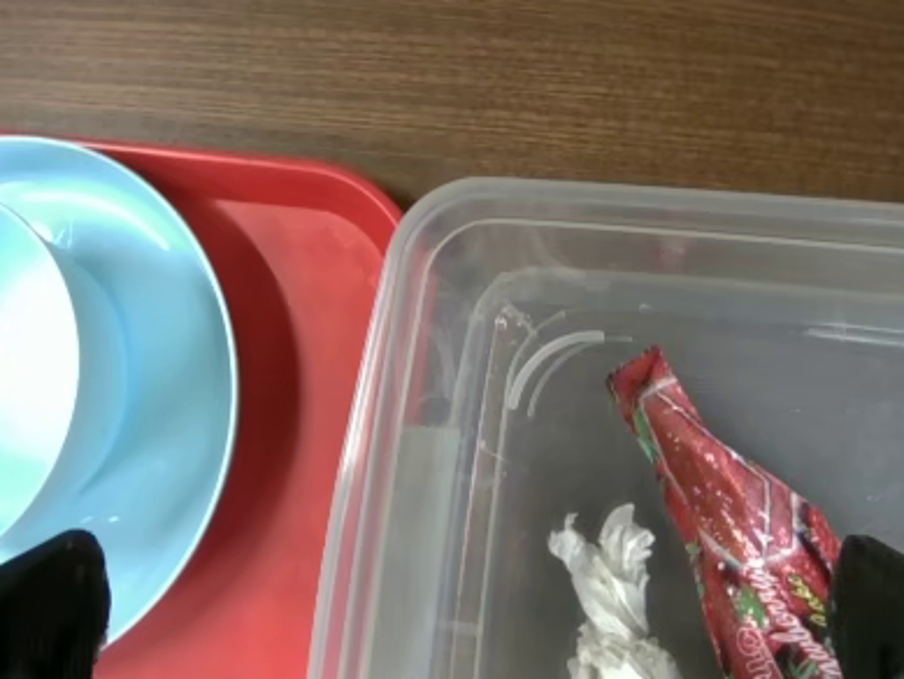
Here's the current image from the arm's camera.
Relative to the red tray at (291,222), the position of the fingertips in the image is lower.
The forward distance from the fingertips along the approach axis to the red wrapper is 10 centimetres.
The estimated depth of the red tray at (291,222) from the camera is 27 centimetres.
